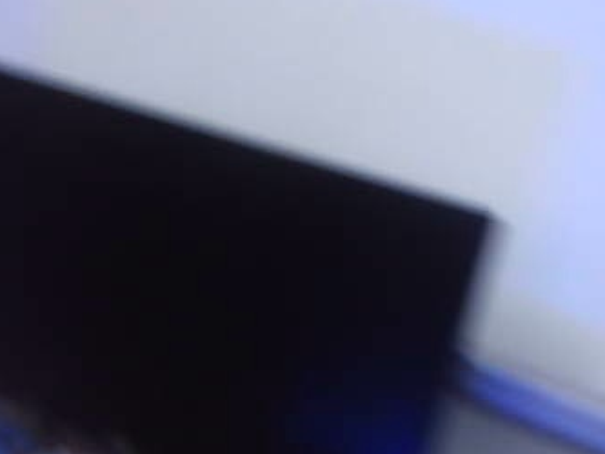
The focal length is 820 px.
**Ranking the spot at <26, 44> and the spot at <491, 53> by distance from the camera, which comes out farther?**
spot at <26, 44>

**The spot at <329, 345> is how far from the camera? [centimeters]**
67.9

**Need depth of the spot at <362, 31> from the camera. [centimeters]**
74.2

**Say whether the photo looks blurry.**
Yes, it's quite blurry.

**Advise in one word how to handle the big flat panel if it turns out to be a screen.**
Gently

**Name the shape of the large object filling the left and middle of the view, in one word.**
Rectangular

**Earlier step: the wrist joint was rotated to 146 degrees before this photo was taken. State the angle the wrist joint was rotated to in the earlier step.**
The wrist joint was rotated to 146 degrees.

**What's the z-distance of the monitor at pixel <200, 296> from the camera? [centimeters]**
72.2

